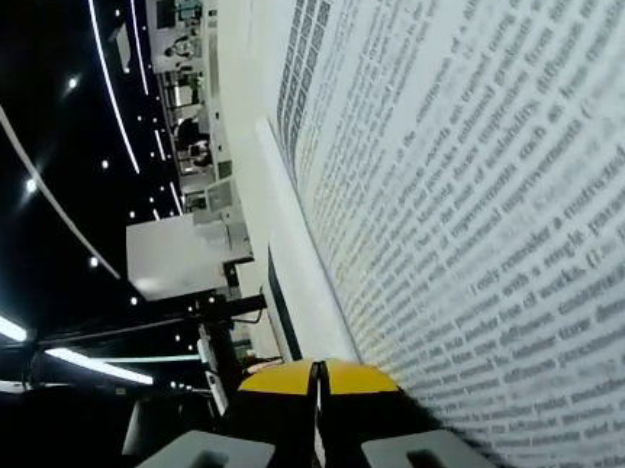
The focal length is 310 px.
Input: Find the distance between the spot at pixel (241, 60) and the printed page at (532, 165).
A) 37.6 cm
B) 73.2 cm
Output: A
Input: whether the spot at pixel (238, 31) is farther from the viewer than the printed page at (532, 165)
A) No
B) Yes
Output: B
Input: Quick one: depth of the spot at pixel (241, 60)?
A) 32.6 cm
B) 71.3 cm
C) 14.9 cm
Output: A
